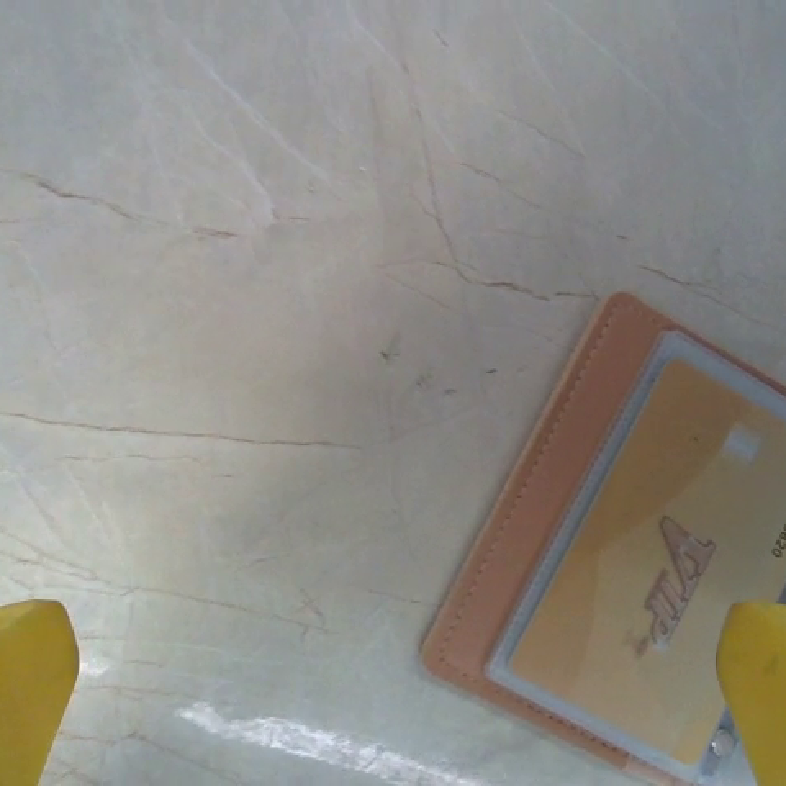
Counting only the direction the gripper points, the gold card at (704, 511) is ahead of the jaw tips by 6 centimetres.
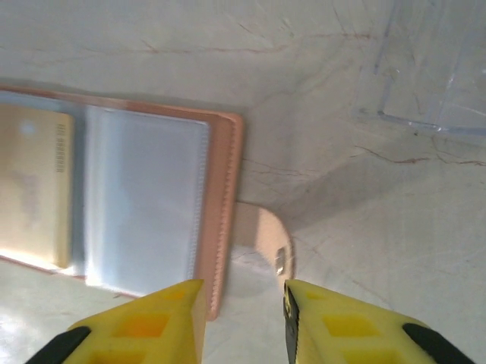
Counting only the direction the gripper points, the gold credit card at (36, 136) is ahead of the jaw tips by 8 centimetres.
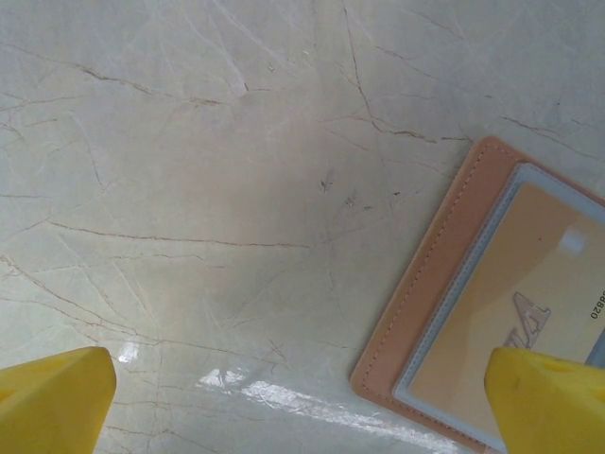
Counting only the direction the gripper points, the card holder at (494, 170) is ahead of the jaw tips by 6 centimetres.
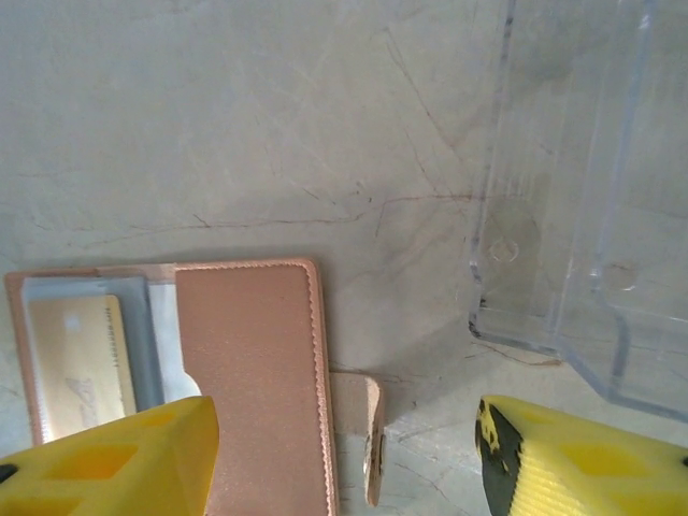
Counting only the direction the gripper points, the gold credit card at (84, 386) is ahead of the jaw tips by 7 centimetres.
